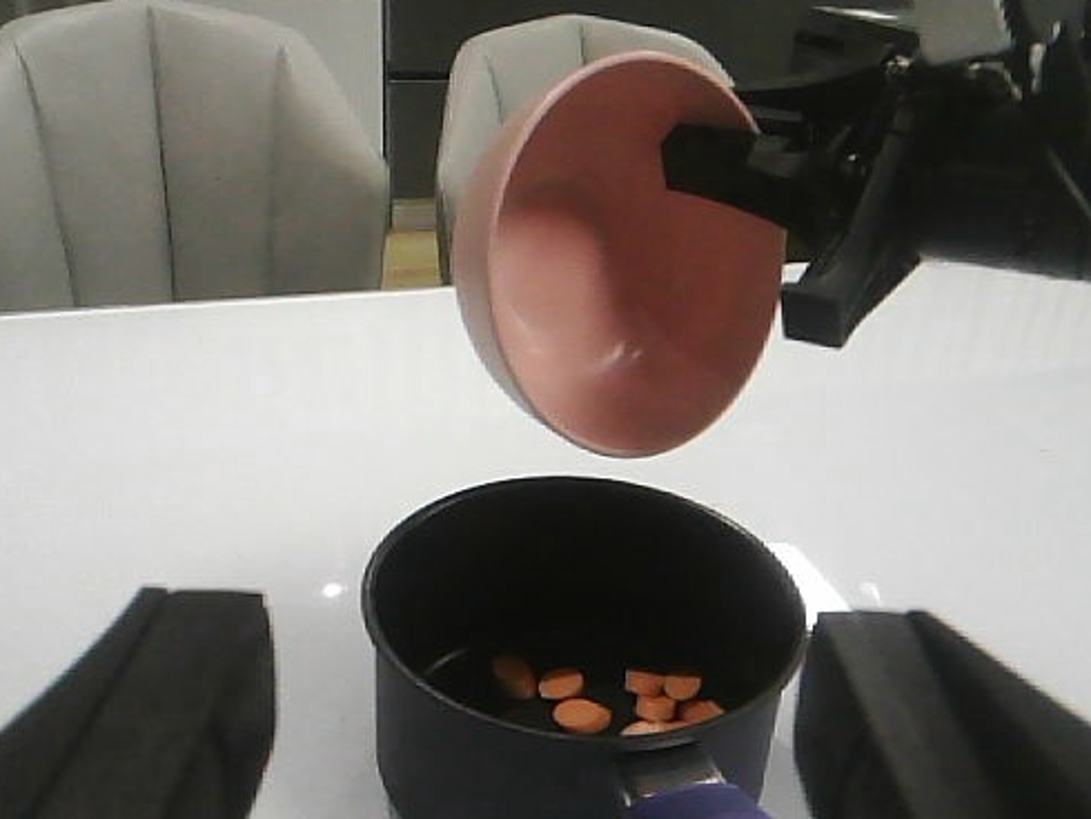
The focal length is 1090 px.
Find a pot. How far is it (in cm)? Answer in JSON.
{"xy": [602, 577], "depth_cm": 49.5}
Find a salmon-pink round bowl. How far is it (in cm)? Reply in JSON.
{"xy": [617, 297], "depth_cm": 40.9}
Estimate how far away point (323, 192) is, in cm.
125.4
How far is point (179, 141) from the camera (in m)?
1.258
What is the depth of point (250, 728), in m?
0.106
